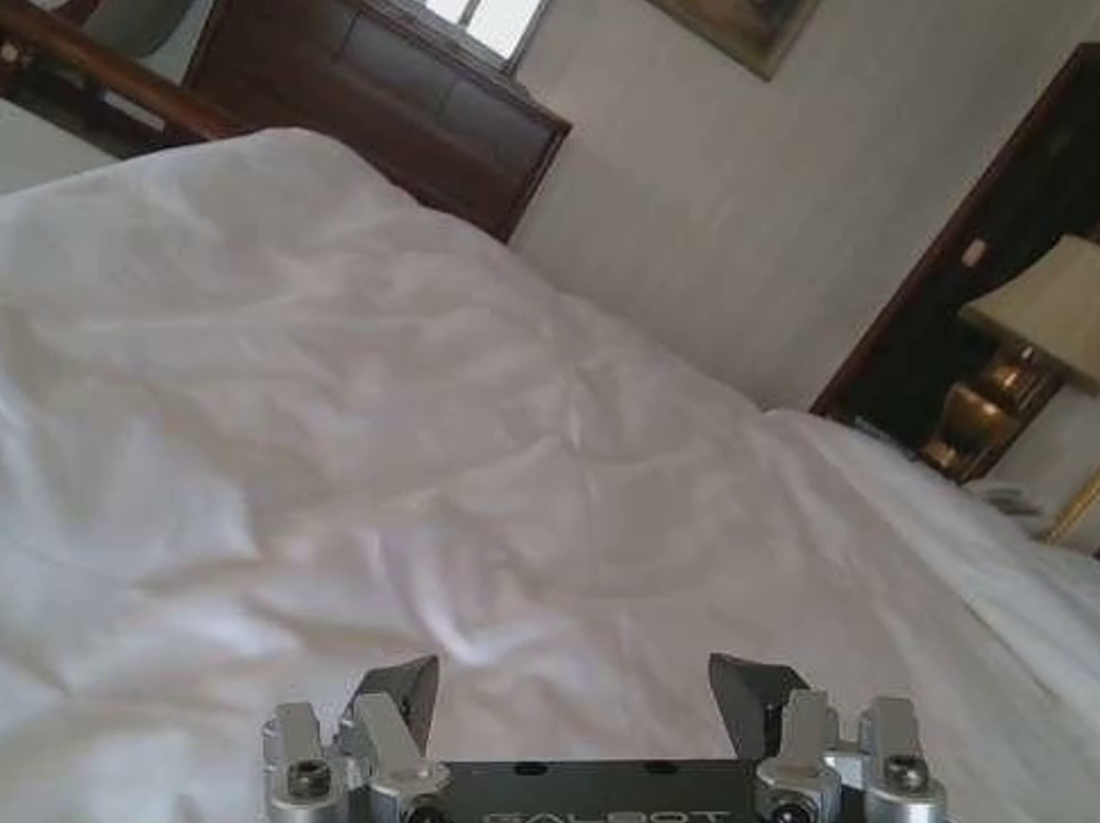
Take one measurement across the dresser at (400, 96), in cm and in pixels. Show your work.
True span ≈ 115.6 cm
Edge pixels: (215, 9), (547, 166)
Span in the image = sqrt((547 - 215)^2 + (166 - 9)^2) = 367 px
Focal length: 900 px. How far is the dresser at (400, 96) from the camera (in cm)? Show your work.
Depth = focal length * true span / span in the image = 900 * 115.6 / 367 = 283.5 cm
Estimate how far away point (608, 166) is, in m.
3.476
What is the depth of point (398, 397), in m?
0.681
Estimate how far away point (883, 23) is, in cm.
332.7
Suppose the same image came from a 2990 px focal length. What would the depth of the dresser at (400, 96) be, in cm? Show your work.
Depth = focal length * true span / span in the image = 2990 * 115.6 / 367 = 941.8 cm
